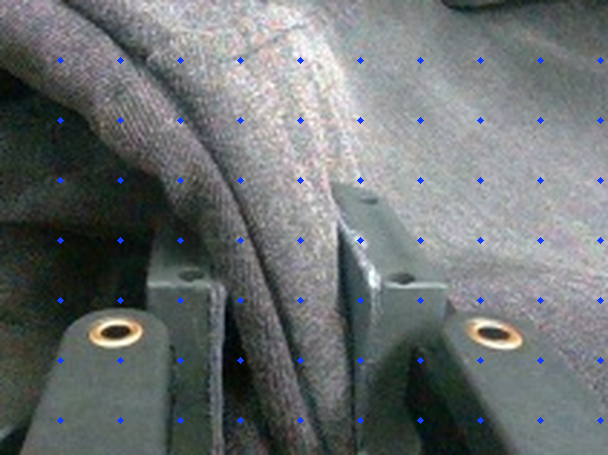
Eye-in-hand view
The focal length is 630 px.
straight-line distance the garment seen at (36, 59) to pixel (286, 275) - 4.2 cm
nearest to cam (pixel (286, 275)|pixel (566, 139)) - pixel (286, 275)
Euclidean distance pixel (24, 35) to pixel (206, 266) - 3.7 cm
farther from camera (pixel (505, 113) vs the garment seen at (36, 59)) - pixel (505, 113)
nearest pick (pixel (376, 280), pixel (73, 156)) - pixel (376, 280)
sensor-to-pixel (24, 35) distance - 7.4 cm
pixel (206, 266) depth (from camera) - 7.8 cm
